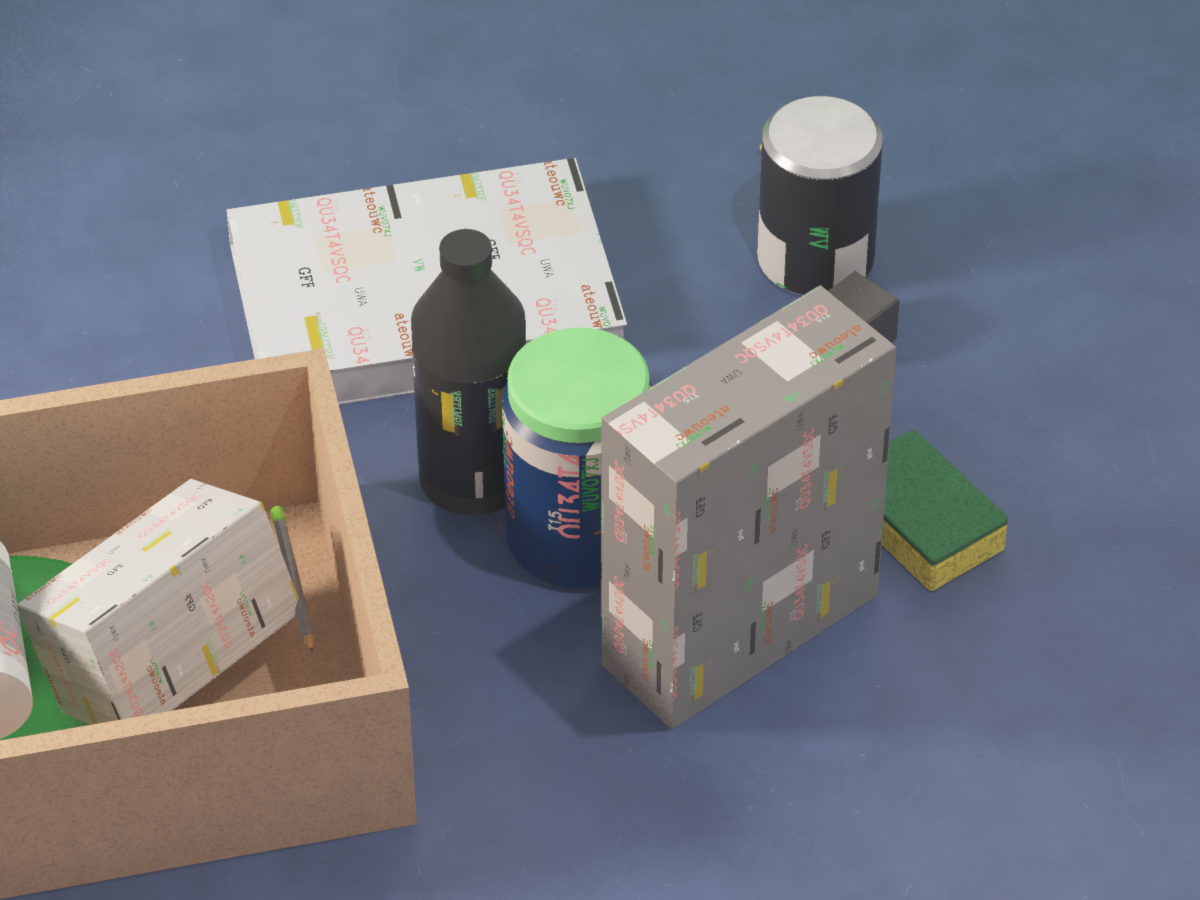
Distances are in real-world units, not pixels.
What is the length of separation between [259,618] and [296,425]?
13.8 cm

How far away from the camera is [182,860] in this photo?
2.167 m

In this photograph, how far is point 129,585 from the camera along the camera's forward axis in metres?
2.162

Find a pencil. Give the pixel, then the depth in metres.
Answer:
(294, 575), 2.244 metres

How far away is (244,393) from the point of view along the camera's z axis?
2.270 metres

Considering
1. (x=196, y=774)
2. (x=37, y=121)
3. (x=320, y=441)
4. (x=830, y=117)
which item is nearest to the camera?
(x=196, y=774)

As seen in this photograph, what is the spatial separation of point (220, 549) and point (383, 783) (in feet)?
0.526

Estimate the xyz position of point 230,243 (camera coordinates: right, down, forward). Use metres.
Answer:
(-0.235, -0.132, 2.502)

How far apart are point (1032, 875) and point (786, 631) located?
0.675ft

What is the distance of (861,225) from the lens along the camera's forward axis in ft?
7.986

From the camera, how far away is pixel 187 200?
2533 millimetres

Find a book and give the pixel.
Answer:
[388,257]

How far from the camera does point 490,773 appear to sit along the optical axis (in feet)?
7.266

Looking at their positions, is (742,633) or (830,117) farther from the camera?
(830,117)

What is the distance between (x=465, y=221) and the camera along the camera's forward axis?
247.4 cm

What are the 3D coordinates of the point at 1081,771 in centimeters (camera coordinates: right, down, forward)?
(27.1, 18.1, 221.5)

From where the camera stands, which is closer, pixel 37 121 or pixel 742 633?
pixel 742 633

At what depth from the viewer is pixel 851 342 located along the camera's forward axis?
7.058 feet

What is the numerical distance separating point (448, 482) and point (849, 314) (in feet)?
0.971
